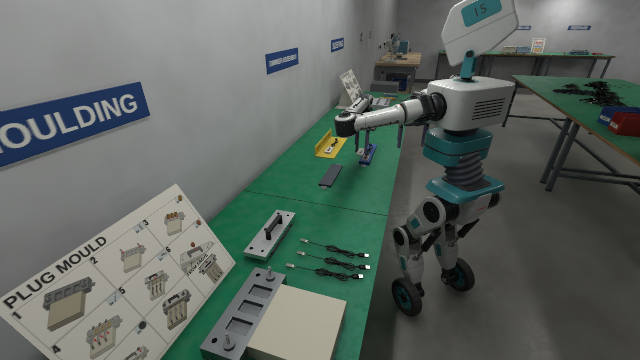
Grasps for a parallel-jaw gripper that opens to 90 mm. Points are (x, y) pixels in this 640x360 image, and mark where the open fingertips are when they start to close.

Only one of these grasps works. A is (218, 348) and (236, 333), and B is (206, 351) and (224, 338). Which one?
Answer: A

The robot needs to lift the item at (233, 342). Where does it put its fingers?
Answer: [[220, 349], [236, 335]]

